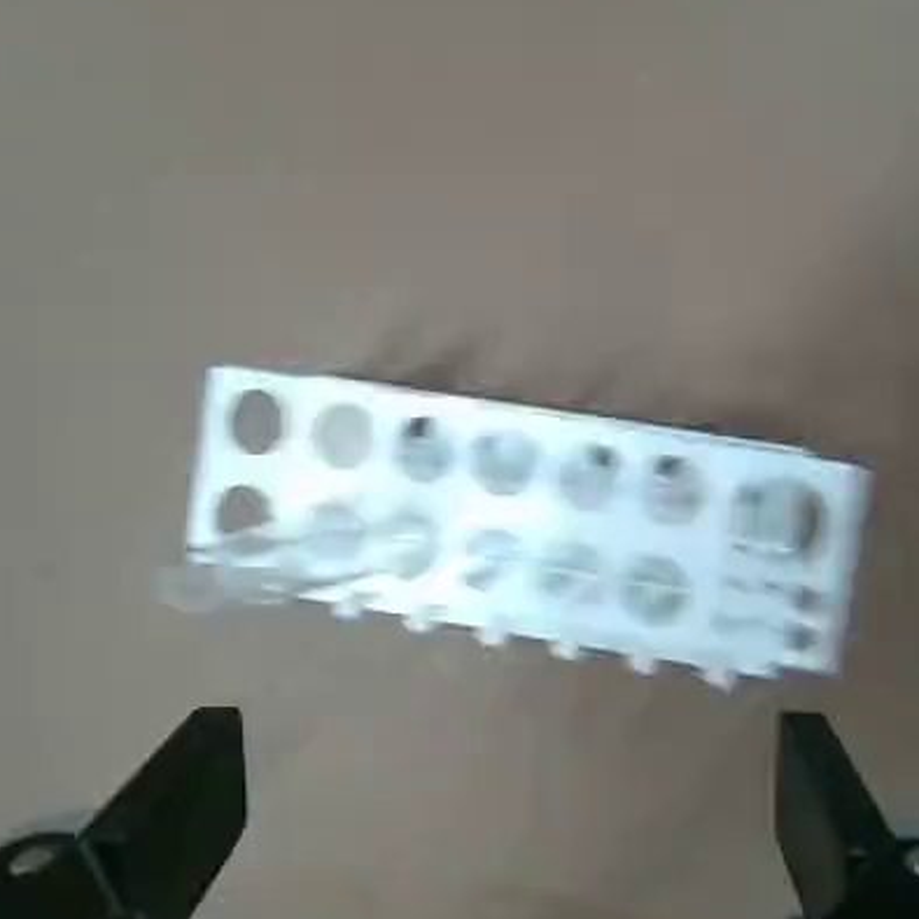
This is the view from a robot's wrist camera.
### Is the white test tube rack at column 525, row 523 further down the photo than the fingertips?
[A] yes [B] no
[B] no

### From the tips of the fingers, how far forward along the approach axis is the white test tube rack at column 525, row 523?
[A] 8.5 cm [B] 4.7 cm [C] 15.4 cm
[C] 15.4 cm

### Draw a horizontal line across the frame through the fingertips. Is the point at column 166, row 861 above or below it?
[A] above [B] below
[B] below

